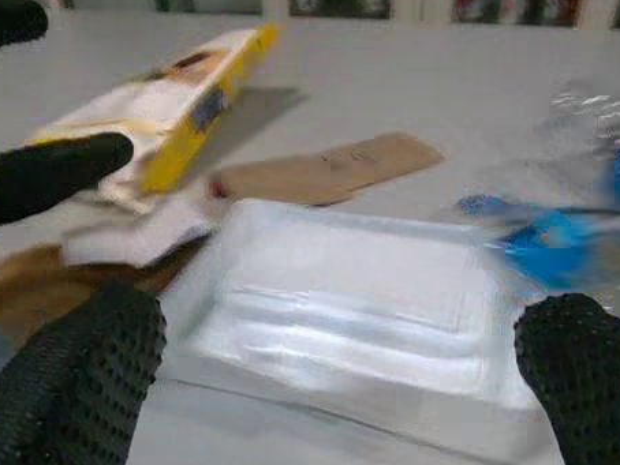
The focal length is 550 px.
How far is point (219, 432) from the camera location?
197mm

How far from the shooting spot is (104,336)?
75 mm

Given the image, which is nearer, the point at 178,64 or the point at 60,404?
the point at 60,404

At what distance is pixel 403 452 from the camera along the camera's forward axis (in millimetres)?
187

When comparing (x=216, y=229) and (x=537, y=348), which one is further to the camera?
(x=216, y=229)

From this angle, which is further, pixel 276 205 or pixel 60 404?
pixel 276 205

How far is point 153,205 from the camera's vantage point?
338 millimetres

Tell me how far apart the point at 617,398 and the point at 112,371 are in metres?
0.07

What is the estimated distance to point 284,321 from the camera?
0.20 m

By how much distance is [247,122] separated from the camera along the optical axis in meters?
0.45

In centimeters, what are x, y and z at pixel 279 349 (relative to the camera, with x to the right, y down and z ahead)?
(-1.1, 4.2, 19.7)

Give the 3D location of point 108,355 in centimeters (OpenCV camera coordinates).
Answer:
(-2.7, 1.7, 7.4)

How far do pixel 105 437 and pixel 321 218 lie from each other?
195 mm

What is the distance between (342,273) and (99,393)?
159mm

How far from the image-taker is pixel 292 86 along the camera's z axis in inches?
20.34

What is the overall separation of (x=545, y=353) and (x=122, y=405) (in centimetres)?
6.6

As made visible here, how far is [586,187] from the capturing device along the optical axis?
1.057 feet

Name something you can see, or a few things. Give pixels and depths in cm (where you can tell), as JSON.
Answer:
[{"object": "crumpled brown scrap", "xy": [21, 284], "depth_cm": 25.9}, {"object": "clear flat rectangular plastic tray", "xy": [350, 310]}]
